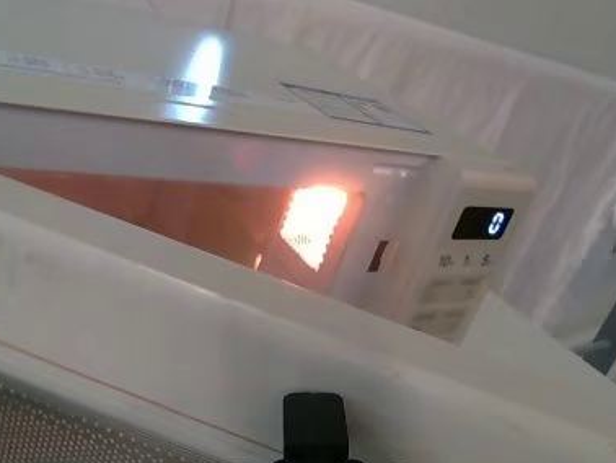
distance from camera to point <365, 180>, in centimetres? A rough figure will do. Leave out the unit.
37

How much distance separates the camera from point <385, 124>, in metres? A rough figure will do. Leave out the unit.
0.42

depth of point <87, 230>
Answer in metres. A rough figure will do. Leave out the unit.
0.17

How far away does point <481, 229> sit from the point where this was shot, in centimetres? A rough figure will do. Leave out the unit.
42

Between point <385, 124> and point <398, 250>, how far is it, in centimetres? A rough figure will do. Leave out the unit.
8

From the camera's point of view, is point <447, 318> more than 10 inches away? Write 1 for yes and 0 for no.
1

